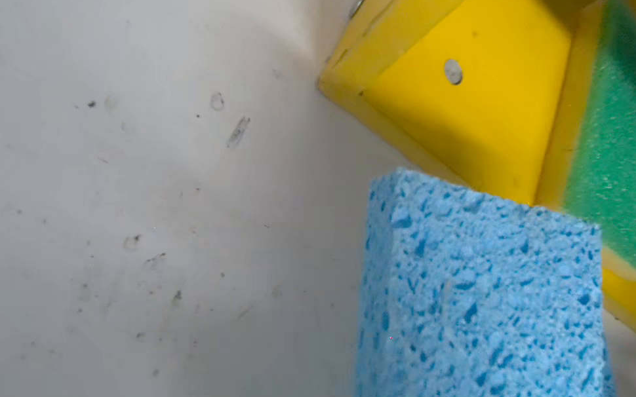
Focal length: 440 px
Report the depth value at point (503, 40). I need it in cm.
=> 19.2 centimeters
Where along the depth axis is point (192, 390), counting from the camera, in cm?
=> 13.4 centimeters
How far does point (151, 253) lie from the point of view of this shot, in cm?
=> 13.7 centimeters
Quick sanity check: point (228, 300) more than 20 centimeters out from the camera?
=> nope
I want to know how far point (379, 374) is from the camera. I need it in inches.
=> 3.7 inches
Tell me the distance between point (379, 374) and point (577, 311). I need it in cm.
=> 6.0 centimeters
